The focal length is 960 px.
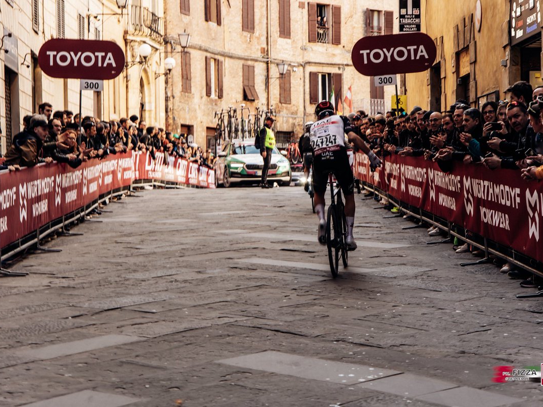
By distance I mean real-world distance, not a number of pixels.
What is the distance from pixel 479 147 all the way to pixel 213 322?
4866 millimetres

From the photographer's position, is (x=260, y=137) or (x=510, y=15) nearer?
(x=510, y=15)

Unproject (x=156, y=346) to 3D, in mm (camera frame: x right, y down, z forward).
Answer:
(-731, 911, 6132)

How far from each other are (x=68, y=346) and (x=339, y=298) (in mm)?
2507

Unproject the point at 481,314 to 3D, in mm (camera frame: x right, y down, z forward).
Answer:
(1577, 834, 7201)

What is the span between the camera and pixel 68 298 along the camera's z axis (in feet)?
26.7

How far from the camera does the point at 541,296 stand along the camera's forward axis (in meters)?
7.96

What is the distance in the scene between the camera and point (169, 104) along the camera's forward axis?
42049 millimetres

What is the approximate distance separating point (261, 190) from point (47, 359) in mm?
17281

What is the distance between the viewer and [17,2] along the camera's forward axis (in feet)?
67.6

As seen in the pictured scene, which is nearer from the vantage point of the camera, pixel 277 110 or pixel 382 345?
pixel 382 345

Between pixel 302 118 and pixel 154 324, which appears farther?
pixel 302 118

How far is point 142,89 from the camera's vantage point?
39.1 metres

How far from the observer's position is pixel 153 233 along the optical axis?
13.3 metres

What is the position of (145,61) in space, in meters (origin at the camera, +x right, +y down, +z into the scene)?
(-4.66, -5.23, 35.46)

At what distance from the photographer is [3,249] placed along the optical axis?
33.0ft

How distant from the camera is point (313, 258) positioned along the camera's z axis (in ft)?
34.4

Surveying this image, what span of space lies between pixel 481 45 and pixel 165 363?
16551mm

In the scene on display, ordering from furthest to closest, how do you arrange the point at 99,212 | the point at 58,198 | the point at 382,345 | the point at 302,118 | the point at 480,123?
the point at 302,118, the point at 99,212, the point at 58,198, the point at 480,123, the point at 382,345

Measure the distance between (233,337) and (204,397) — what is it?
56.1 inches

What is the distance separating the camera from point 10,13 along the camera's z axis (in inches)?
783

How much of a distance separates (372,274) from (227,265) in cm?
155

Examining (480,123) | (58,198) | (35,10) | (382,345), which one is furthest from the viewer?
(35,10)
